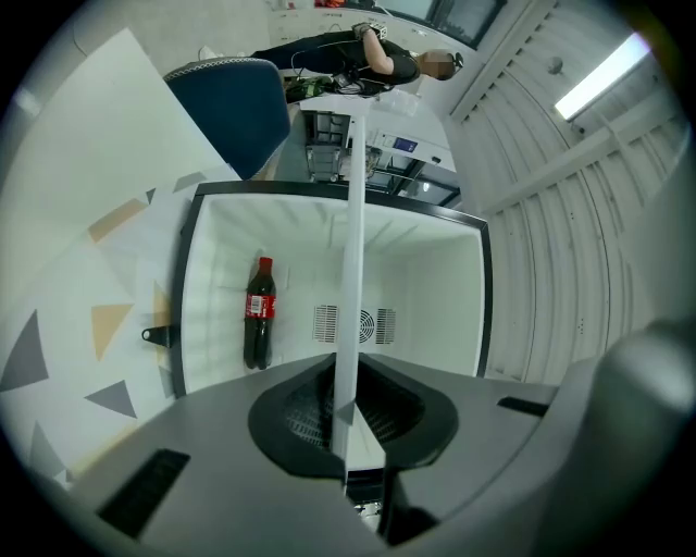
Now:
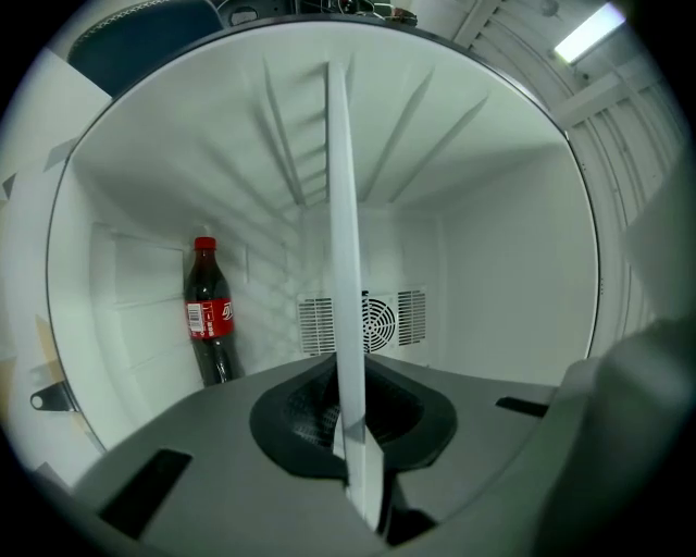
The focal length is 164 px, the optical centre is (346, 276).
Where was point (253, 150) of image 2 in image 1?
[316, 229]
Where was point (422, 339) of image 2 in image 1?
[391, 342]
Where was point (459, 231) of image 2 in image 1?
[419, 275]
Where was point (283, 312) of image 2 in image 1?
[305, 310]
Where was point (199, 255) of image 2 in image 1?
[261, 267]
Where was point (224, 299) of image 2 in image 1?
[274, 296]
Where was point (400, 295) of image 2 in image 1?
[379, 310]
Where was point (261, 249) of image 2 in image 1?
[299, 270]
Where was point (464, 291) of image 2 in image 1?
[418, 311]
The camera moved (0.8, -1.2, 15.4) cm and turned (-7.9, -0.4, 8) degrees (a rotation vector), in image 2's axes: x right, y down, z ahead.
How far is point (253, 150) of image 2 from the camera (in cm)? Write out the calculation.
Match in image 1: (316, 229)
Lens distortion: too large to triangulate
Estimated depth: about 9.3 cm
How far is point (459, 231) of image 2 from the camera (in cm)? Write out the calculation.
Match in image 1: (419, 275)
Lens distortion: too large to triangulate
Estimated depth: about 19.5 cm
